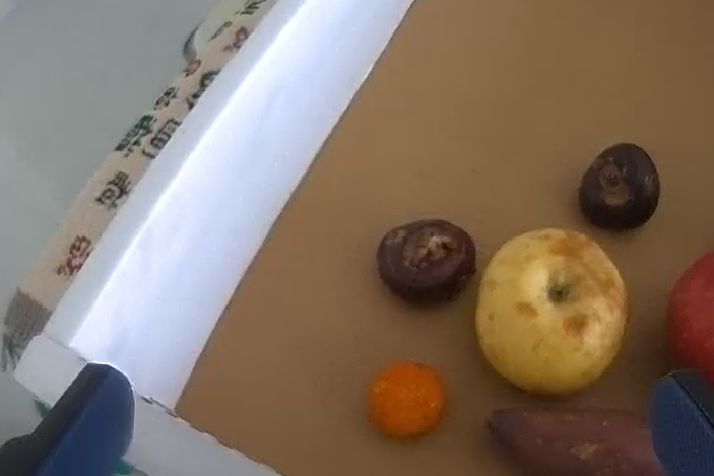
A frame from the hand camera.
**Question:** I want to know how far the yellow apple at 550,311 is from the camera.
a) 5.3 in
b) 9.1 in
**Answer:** b

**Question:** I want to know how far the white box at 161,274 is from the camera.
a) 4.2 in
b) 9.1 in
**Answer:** b

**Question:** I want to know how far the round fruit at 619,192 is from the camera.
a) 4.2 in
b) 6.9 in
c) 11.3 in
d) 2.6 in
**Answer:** c

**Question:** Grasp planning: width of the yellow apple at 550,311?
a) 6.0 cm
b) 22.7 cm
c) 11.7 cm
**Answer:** a

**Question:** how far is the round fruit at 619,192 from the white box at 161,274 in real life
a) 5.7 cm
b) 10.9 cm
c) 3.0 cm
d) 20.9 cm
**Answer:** d

